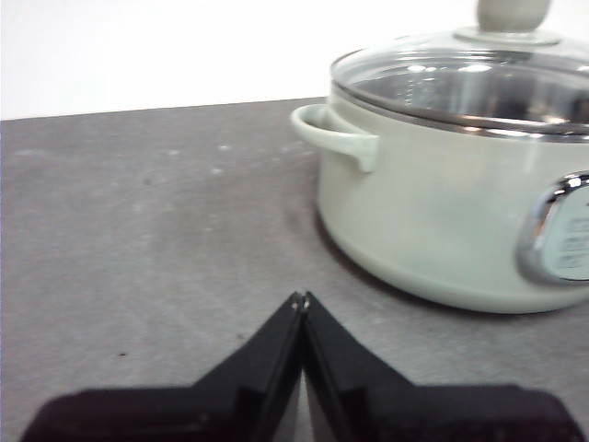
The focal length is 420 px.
L/R offset from the gripper to the pot handle ... right by 3 cm
distance from camera to the pot handle ... 25 cm
the pot handle vert. offset from the tool axis, wrist cam ... up by 3 cm
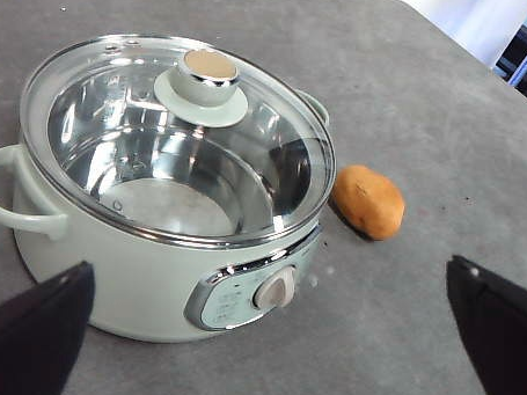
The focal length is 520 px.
L/R offset from the gripper to the potato ... right by 11 cm
distance from camera to the knob at (x=275, y=293) ... 38 cm
